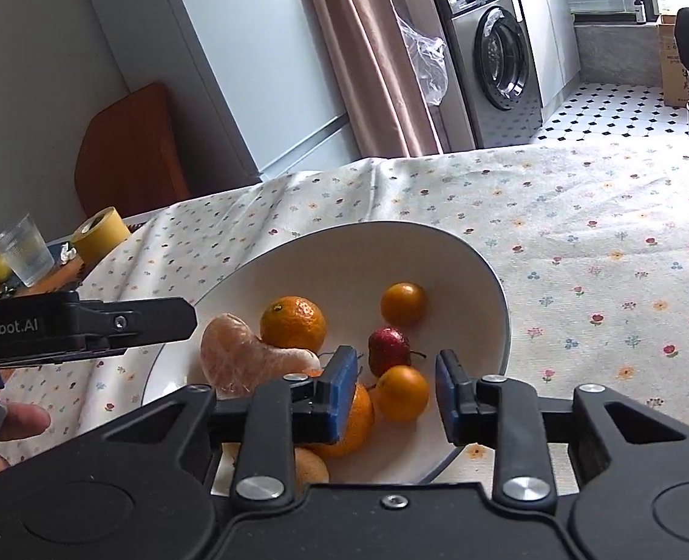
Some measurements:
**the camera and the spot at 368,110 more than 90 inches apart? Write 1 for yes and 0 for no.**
0

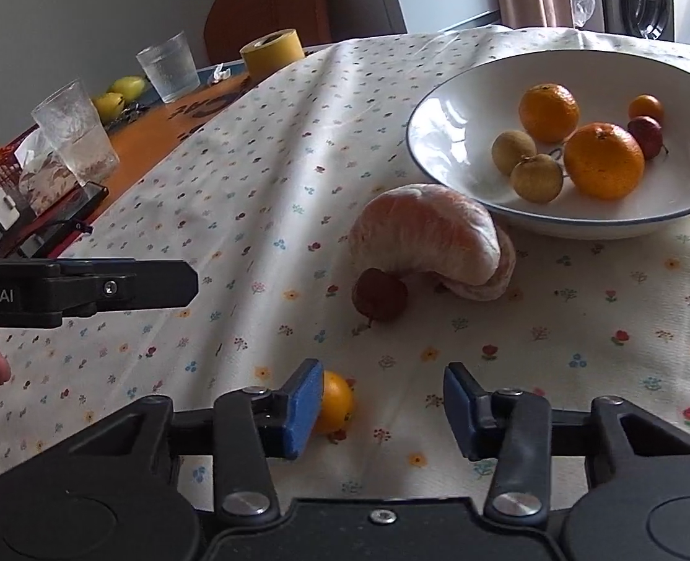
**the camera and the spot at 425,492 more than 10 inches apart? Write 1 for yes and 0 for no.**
0

